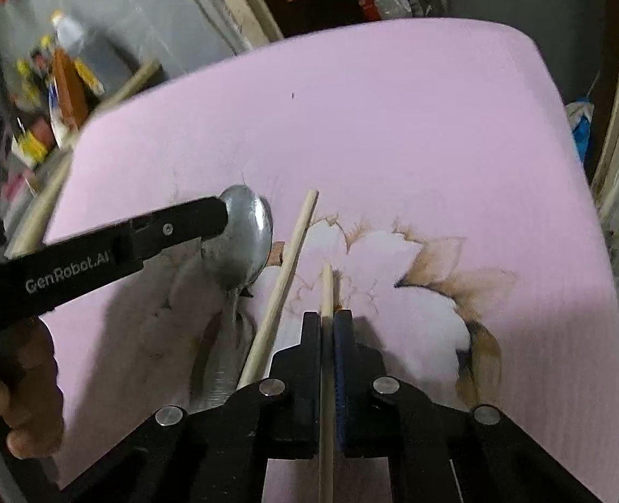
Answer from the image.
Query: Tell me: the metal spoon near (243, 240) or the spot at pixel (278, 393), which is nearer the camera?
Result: That's the spot at pixel (278, 393).
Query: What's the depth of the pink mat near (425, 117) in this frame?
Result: The depth is 16.8 cm.
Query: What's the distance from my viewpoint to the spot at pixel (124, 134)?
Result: That's 29.7 cm.
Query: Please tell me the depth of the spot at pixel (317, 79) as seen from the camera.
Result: Its depth is about 21.7 cm.
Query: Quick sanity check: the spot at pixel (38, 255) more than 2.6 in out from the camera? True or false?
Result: True.
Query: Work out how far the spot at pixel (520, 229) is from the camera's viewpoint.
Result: 11.8 cm.
